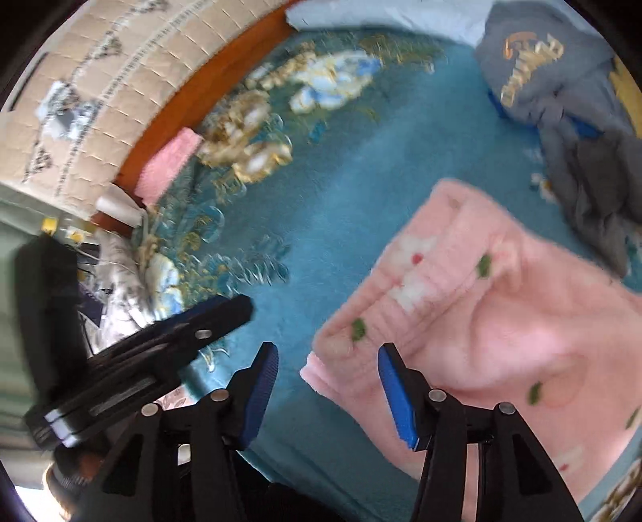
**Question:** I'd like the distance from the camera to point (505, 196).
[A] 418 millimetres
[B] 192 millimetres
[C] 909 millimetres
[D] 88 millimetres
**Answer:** B

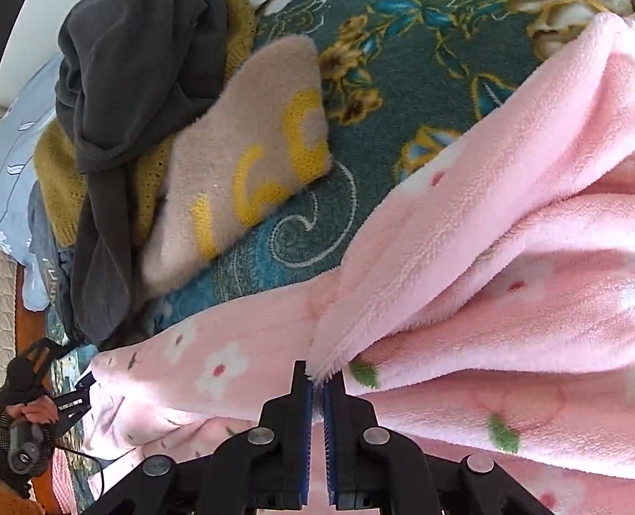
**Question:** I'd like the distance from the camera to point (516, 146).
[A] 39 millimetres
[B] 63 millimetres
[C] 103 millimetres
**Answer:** C

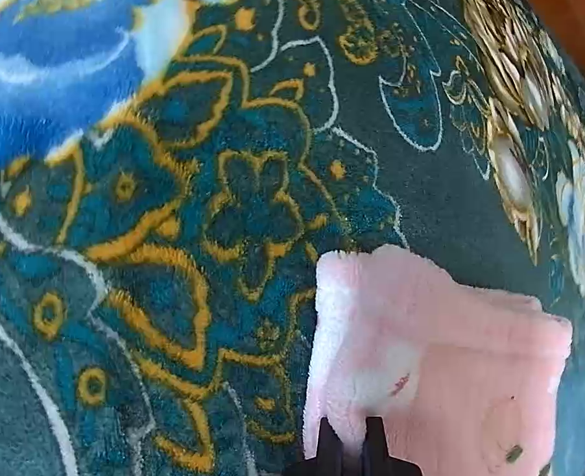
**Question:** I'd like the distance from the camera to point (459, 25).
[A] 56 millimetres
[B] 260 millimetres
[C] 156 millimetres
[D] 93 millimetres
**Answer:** B

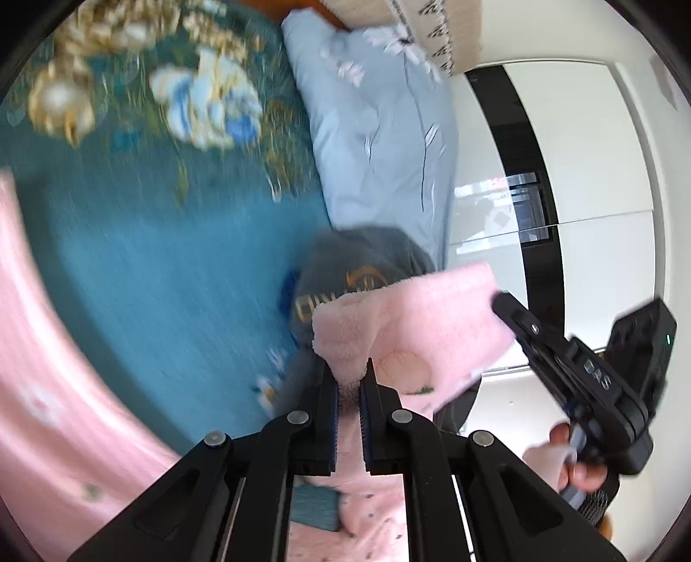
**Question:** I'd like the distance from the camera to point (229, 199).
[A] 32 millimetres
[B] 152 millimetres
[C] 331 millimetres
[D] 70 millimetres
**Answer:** C

